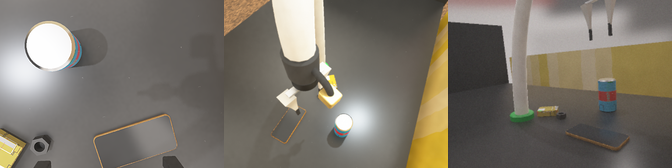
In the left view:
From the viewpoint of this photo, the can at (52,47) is 26.6 cm away.
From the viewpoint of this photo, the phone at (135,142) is 40.8 cm away.
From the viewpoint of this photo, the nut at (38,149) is 39.5 cm away.
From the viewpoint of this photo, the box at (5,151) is 37.8 cm away.
